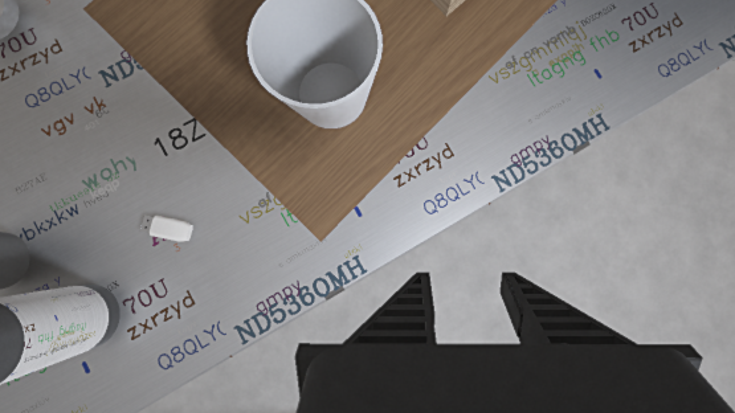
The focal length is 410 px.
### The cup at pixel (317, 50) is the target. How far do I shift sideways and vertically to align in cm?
left by 9.7 centimeters, up by 7.6 centimeters

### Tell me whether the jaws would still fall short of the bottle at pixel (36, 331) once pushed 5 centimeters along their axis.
yes

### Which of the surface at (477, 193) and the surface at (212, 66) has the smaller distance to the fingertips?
the surface at (477, 193)

